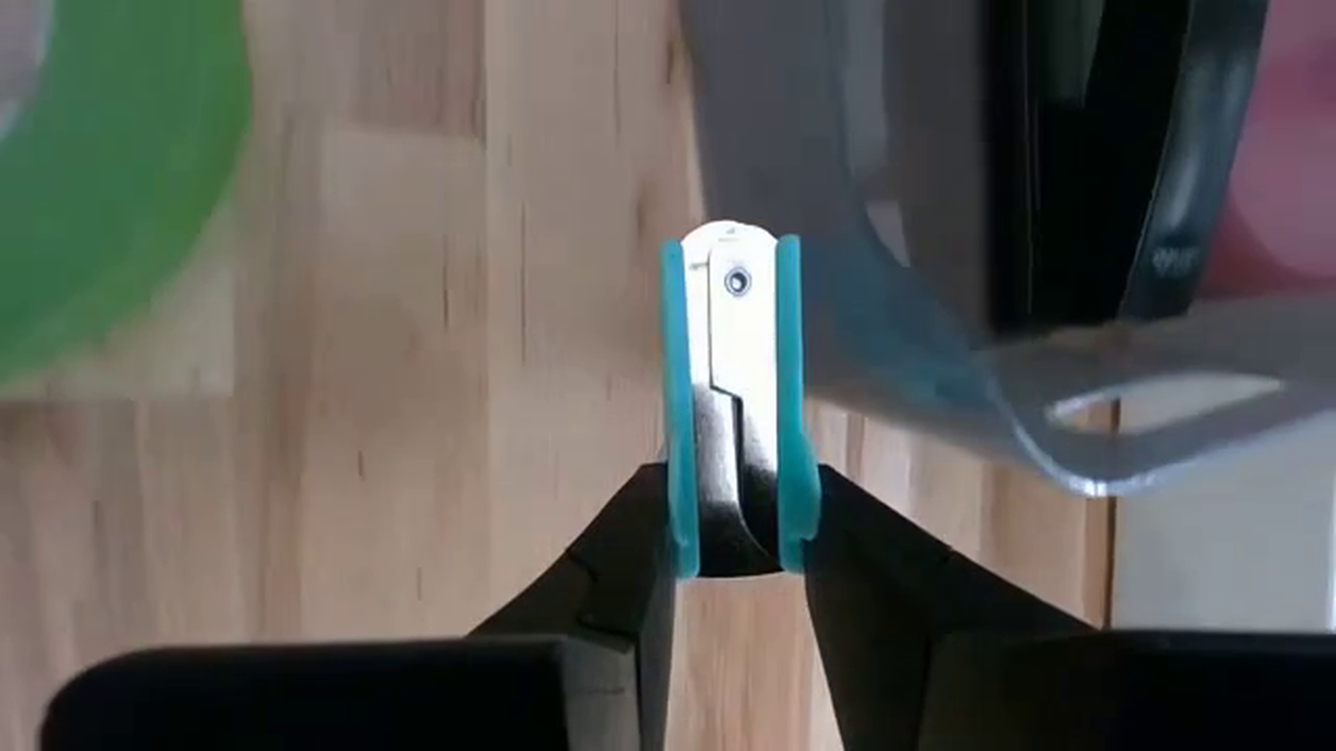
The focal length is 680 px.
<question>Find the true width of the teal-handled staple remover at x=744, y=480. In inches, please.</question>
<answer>0.8 inches wide.</answer>
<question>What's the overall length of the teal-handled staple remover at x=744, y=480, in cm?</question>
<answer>Best guess, 5.6 centimetres.</answer>
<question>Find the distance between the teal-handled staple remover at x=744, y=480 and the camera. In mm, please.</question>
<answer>About 104 millimetres from the camera.</answer>
